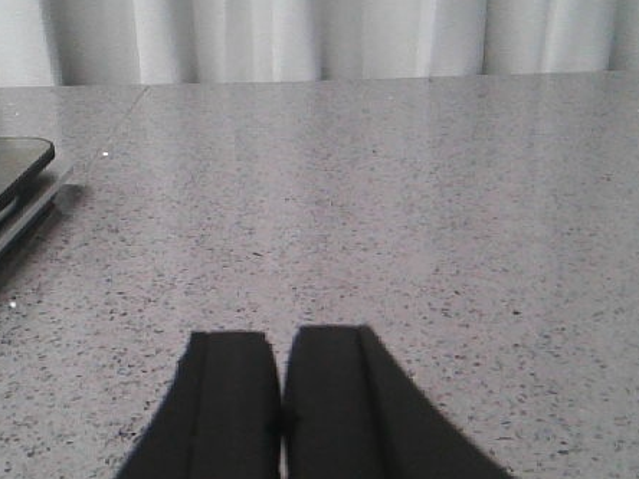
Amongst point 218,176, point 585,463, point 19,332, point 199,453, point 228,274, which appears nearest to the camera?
point 199,453

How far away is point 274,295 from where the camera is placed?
12.88 inches

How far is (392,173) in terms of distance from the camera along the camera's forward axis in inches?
18.17

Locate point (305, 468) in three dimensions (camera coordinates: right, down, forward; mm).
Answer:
(-2, 25, 80)

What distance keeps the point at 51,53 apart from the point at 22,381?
0.52 m

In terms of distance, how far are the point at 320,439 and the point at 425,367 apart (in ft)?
0.66

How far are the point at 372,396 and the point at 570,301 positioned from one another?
255 mm

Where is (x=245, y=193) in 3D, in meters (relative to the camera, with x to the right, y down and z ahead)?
(-0.046, -0.028, 0.434)

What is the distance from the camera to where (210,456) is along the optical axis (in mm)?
79

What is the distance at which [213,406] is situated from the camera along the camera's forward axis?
3.47 inches

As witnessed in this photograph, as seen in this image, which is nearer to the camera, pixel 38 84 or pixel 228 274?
pixel 228 274

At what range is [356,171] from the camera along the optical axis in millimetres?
465

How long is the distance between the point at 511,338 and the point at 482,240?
3.43 inches

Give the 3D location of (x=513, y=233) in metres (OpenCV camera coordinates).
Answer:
(0.101, -0.004, 0.382)

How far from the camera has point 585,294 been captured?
32.9 cm

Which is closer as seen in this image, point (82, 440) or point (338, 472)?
point (338, 472)

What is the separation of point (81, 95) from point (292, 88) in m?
0.20

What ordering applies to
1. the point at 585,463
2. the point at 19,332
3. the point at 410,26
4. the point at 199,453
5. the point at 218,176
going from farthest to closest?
the point at 410,26 → the point at 218,176 → the point at 19,332 → the point at 585,463 → the point at 199,453

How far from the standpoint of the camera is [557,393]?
268mm

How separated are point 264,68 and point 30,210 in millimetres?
376

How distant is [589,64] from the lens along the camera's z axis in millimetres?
698

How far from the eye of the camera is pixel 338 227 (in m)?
0.39
